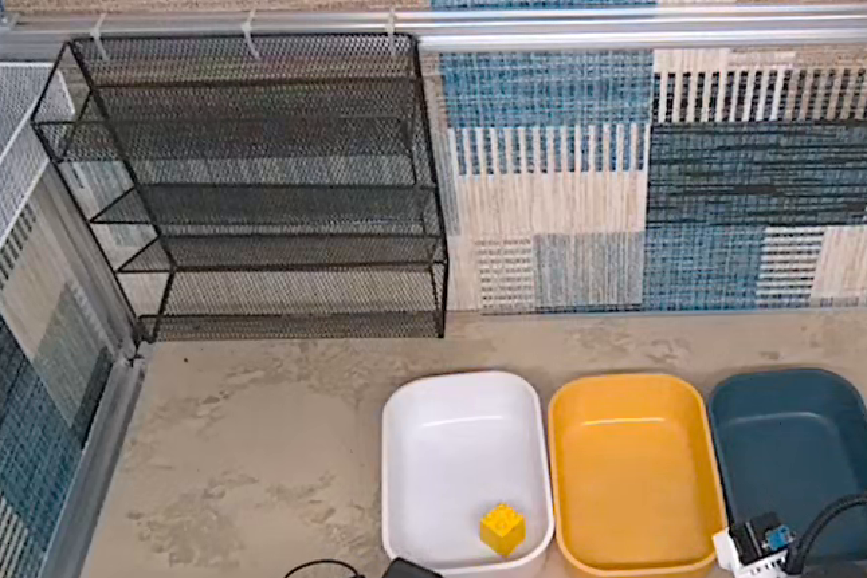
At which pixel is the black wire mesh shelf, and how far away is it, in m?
(235, 185), 1.122 m
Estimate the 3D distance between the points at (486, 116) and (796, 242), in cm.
39.5
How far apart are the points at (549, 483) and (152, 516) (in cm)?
42.3
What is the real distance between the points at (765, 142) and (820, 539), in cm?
53.3
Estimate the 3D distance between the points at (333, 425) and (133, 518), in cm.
22.8
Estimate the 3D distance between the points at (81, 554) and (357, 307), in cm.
41.7
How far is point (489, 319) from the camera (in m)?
1.25
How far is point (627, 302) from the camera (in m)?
1.26
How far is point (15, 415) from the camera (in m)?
1.04
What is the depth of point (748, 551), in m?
0.74
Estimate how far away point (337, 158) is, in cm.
110.4
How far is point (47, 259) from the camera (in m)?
1.11
